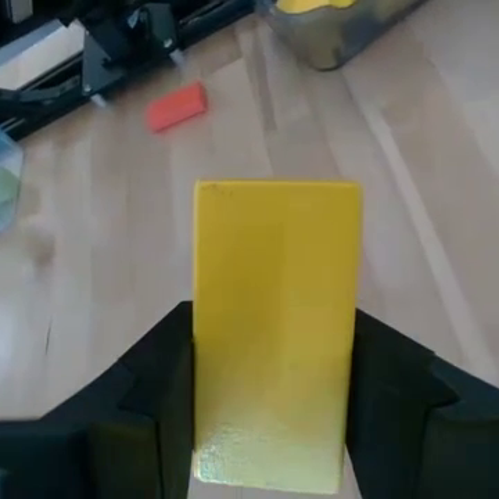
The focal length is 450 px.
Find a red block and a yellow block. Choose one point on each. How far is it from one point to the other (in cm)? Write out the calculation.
Red block: pixel (180, 104), depth ≈ 44.7 cm
Yellow block: pixel (275, 228), depth ≈ 9.0 cm
Difference in the image plane ≈ 14.6 cm
Depth difference = 44.7 - 9.0 = 35.7 cm
Straight-line distance = √(difference in the image plane² + depth difference²) = √(14.6² + 35.7²) = 38.6 cm
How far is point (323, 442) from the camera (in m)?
0.094
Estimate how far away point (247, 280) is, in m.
0.092
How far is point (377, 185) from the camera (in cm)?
32.7
